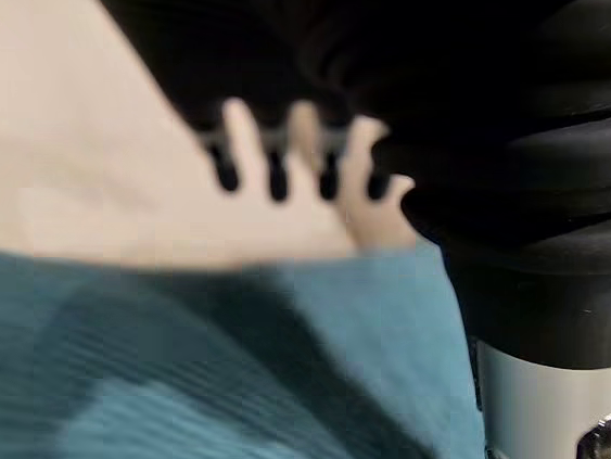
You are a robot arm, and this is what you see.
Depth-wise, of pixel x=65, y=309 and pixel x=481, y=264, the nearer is pixel x=481, y=264.
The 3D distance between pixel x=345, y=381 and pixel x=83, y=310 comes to 11 cm.
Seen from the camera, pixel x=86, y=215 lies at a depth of 16 cm.
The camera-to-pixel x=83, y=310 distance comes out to 13 cm.
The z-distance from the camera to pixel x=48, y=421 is 10 cm.
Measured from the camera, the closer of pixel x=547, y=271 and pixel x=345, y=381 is pixel x=547, y=271.
